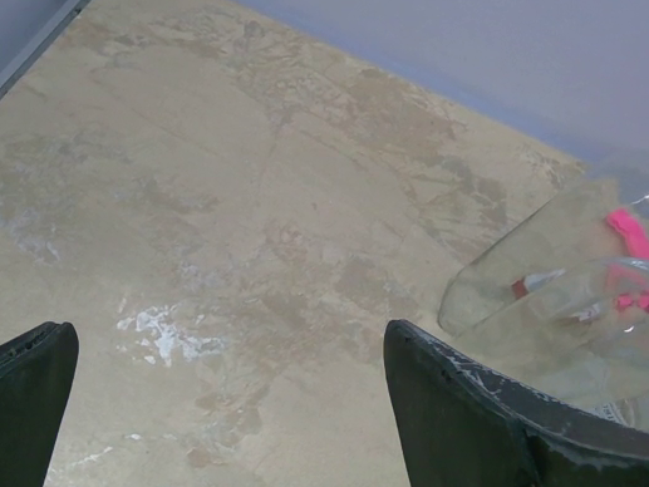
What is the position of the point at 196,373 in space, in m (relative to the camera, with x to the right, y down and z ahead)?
(-0.092, 0.093, 0.376)

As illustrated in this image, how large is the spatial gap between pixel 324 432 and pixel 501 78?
37.2cm

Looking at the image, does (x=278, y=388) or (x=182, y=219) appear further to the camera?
(x=182, y=219)

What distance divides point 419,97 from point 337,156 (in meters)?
0.123

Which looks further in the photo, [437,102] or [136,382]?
[437,102]

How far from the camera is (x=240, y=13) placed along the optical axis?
1.780 ft

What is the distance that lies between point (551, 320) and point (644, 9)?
28.8 centimetres

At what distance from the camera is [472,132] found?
1.816 ft

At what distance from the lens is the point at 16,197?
0.393 m

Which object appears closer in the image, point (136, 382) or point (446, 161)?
point (136, 382)

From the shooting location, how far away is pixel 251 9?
549 mm

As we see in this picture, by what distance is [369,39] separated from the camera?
0.547 metres

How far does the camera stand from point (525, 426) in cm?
8.1

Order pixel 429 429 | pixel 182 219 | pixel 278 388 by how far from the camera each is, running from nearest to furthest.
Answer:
pixel 429 429, pixel 278 388, pixel 182 219

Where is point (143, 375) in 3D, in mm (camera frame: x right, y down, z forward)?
(-127, 93, 365)

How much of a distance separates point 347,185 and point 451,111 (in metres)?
0.153

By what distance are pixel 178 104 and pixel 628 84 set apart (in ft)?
1.302

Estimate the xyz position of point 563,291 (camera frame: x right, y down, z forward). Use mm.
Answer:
(128, 26, 310)

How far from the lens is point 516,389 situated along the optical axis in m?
0.100

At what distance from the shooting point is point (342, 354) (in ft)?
1.359

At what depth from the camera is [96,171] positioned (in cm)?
42.1

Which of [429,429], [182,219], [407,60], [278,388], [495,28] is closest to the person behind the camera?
[429,429]

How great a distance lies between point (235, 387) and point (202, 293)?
2.94 inches
